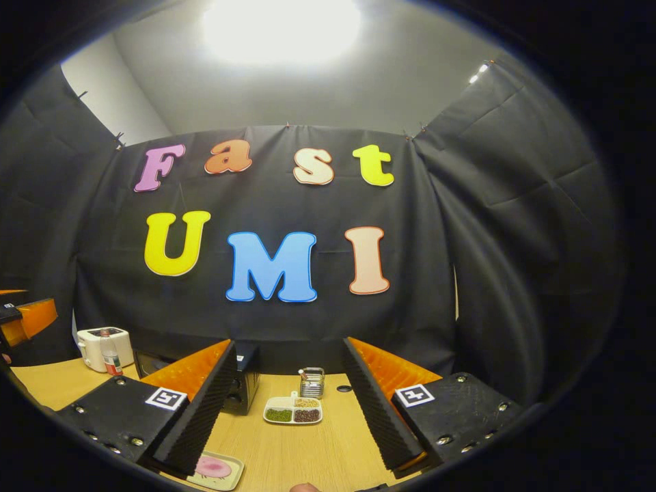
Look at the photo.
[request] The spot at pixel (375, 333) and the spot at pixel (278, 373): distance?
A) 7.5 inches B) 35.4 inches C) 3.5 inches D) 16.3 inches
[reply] D
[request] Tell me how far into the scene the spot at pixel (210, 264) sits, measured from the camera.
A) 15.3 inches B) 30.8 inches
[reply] B
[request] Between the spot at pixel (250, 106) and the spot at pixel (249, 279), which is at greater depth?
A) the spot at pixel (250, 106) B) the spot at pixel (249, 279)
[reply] A
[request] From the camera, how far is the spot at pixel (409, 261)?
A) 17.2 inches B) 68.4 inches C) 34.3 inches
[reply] C
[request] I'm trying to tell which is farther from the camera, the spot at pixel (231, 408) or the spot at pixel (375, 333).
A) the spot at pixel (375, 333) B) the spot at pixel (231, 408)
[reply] A
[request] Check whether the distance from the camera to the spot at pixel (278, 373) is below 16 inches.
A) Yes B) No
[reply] B
